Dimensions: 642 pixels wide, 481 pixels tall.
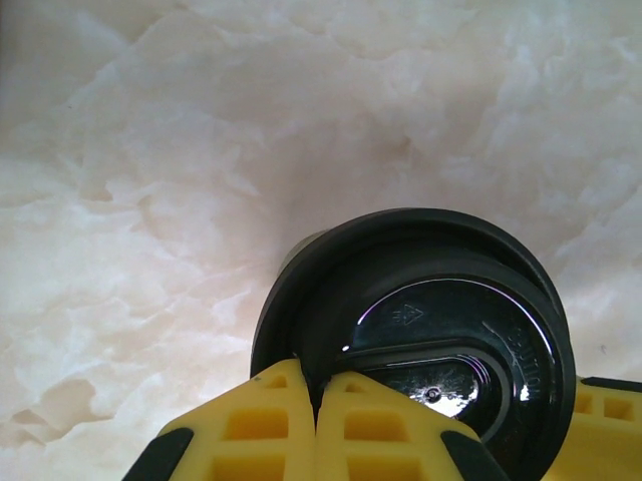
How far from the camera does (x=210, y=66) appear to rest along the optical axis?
0.191m

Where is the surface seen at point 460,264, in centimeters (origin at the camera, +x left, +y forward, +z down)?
(-3.2, 8.6, 0.4)

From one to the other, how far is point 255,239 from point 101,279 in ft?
0.254

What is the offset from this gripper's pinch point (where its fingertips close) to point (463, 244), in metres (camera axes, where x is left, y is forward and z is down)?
(-0.037, 0.007, -0.034)

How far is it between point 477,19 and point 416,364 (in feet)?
0.655

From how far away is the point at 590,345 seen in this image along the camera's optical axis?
0.786 feet

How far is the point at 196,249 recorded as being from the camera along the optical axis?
19.8 cm

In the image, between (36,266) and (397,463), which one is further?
(36,266)

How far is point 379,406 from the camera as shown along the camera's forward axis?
0.236ft

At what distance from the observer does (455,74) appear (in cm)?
21.1

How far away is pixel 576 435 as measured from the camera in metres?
0.128

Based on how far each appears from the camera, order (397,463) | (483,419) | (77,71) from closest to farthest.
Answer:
1. (397,463)
2. (483,419)
3. (77,71)

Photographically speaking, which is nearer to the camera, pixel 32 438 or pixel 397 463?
pixel 397 463

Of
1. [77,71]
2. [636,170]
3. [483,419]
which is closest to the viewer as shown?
[483,419]

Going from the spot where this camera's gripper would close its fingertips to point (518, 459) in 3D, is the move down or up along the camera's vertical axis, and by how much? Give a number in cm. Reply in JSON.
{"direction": "down", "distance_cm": 2.1}

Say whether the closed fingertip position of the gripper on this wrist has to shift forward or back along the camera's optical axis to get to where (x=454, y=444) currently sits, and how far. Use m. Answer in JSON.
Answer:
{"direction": "back", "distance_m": 0.034}

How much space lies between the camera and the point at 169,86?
0.189 meters

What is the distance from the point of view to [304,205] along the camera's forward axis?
0.672ft

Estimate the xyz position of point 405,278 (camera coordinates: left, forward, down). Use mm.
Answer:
(-19, 83, 7)

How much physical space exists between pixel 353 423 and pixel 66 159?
18.4 cm

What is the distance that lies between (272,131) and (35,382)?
17.0cm

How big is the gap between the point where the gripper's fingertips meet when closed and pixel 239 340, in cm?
12.0

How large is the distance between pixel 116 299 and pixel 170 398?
58mm

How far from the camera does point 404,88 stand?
20.7 centimetres

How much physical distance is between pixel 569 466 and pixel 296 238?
14.3 centimetres

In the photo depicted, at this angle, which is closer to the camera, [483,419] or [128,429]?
[483,419]

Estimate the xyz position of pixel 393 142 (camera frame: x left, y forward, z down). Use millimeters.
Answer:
(-42, 209, -54)
